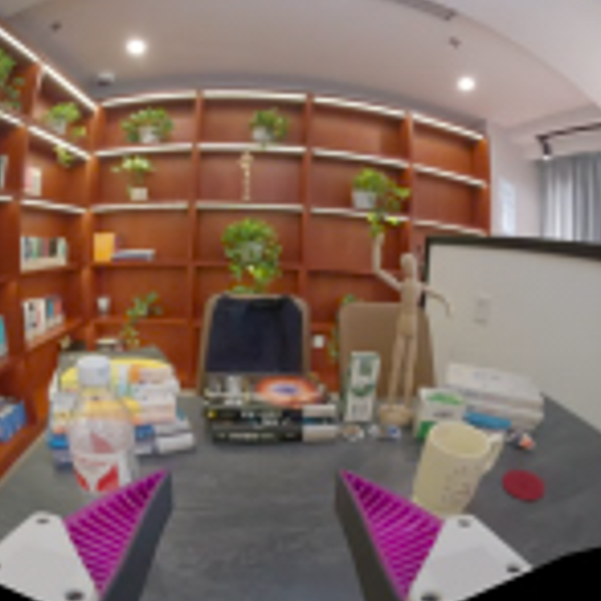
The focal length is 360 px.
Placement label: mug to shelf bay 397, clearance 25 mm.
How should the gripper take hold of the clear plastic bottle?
It should grip the bottle gently around its body and keep it upright, as excessive force could crush the thin plastic.

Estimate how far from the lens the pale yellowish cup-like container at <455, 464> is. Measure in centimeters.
roughly 35 cm

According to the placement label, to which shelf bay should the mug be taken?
The mug should be taken to shelf bay 397.

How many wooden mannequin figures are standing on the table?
One figure

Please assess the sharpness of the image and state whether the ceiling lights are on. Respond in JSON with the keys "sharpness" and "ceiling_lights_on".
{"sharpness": "blurry", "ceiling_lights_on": true}

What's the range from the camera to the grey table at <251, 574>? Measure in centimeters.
roughly 28 cm

